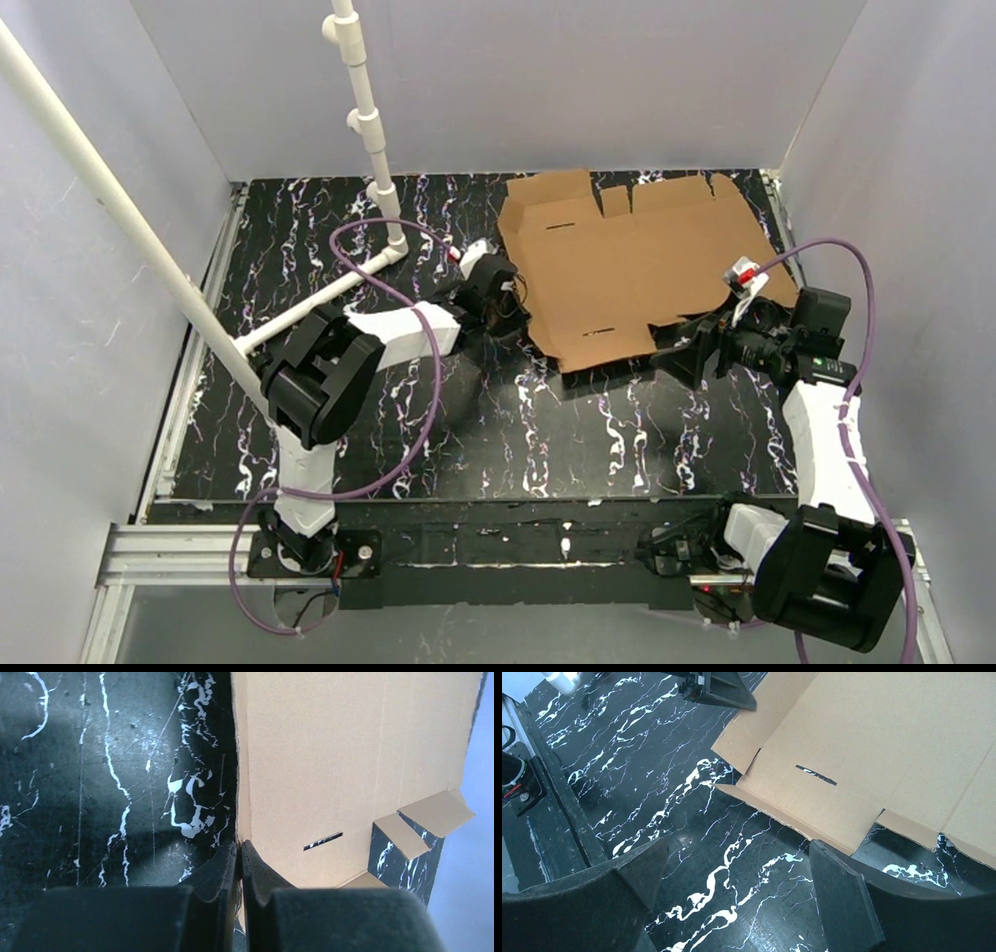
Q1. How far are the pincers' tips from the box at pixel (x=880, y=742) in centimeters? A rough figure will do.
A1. 27 centimeters

